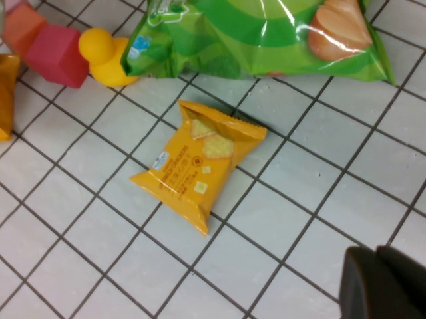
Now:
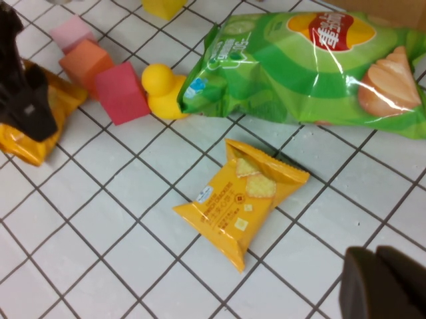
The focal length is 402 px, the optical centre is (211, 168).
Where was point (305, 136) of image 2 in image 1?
[261, 90]
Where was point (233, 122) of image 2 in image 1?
[186, 83]
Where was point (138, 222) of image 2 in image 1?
[96, 197]
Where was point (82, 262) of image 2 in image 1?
[42, 243]
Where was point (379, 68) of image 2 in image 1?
[327, 8]
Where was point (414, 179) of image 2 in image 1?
[372, 124]
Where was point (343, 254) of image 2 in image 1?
[305, 206]
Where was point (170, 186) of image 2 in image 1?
[127, 156]
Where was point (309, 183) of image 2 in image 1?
[268, 138]
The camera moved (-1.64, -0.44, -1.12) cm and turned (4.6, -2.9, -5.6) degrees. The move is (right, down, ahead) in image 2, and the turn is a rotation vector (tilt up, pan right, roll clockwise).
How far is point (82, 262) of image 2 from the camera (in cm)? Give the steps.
Match in image 1: (42, 243)
Lens distortion: small
Without the rotation = (42, 243) rotated by (-4.6, 2.9, 5.6) degrees = (55, 259)
Parallax in x = 55 - 82 = -27 px
Pixels from centre = 55 - 211 = -156 px
Depth = (focal length * move right - pixels from centre * move ahead) / parallax = (402 * (-1.64) - (-156) * (-1.12)) / (-27) = (-659.28 - 174.72) / (-27) = -834 / (-27) = 30.9 cm
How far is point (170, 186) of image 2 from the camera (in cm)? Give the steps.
Match in image 1: (127, 156)
Lens distortion: small
Without the rotation = (127, 156) rotated by (-4.6, 2.9, 5.6) degrees = (148, 181)
Parallax in x = 148 - 170 = -22 px
Pixels from centre = 148 - 211 = -63 px
Depth = (focal length * move right - pixels from centre * move ahead) / parallax = (402 * (-1.64) - (-63) * (-1.12)) / (-22) = (-659.28 - 70.56) / (-22) = -729.84 / (-22) = 33.2 cm
